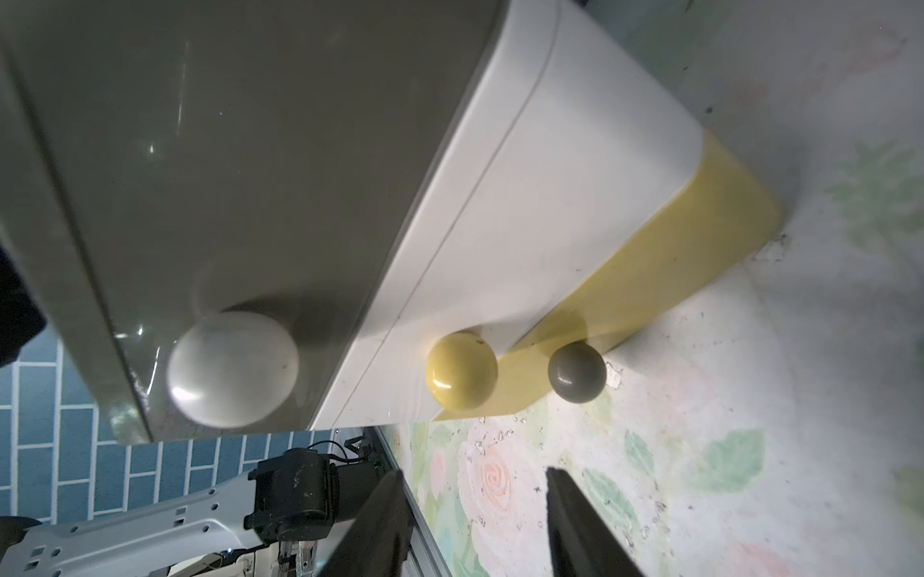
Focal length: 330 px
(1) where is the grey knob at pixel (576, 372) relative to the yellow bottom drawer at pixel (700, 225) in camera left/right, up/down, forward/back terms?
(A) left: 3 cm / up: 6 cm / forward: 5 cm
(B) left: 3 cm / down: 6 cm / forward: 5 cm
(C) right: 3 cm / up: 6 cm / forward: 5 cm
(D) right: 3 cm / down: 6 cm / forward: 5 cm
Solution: B
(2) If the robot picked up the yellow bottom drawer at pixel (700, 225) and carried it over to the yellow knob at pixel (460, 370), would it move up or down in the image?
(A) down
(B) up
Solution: A
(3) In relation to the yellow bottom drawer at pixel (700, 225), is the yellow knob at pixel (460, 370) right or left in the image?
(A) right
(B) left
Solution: B
